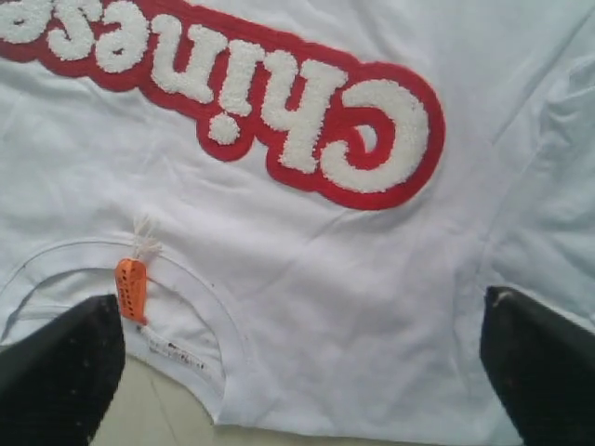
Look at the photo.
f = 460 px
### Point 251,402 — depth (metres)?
0.308 m

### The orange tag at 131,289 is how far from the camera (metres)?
0.300 m

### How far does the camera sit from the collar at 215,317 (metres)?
0.307 m

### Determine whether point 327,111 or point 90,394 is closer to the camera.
point 90,394

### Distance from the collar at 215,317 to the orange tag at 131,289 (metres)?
0.057 m

